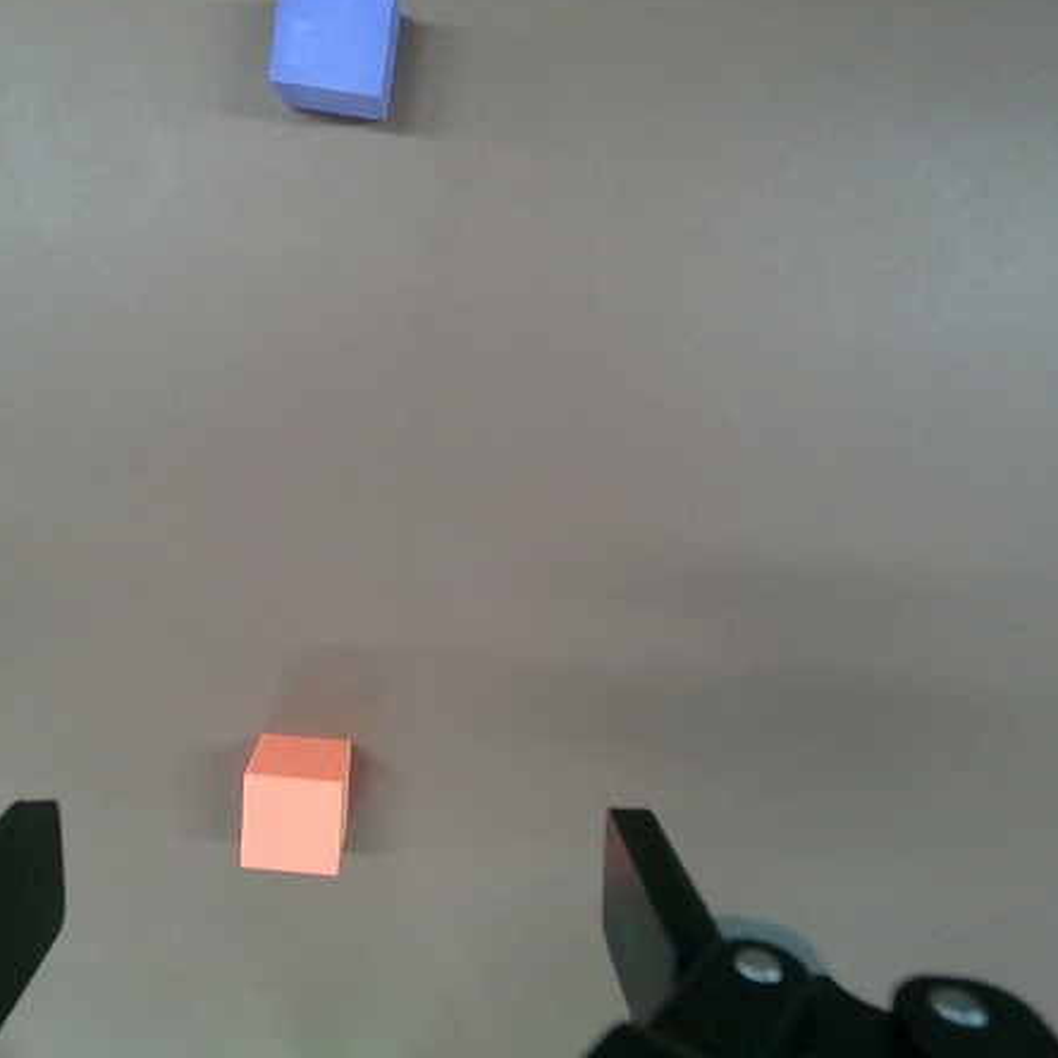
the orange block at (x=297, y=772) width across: 6.3 cm
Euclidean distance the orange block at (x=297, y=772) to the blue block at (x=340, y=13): 43.4 cm
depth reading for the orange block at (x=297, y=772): 57.0 cm
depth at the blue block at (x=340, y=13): 47.9 cm
